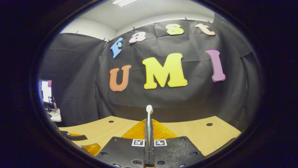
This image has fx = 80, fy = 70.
How far off is the toothbrush located at (149,112) from whoever took this picture (cm)? Answer in JSON. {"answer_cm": 15.3}
Measure how far the spot at (145,72) and the toothbrush located at (149,112) are from each other. Report lengths in cm. Answer in JSON. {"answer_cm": 54.7}
Camera-to-spot at (201,55) range (cm)? Answer in JSON. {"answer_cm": 45.8}
Is the spot at (161,45) farther from the camera than the spot at (110,87)? Answer in JSON. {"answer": false}
distance from the spot at (110,87) to the spot at (161,45) (cm)? Answer in JSON. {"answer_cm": 76.0}
From where the camera stands, is the spot at (119,116) or the spot at (191,40) closer? Answer in JSON. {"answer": "spot at (191,40)"}
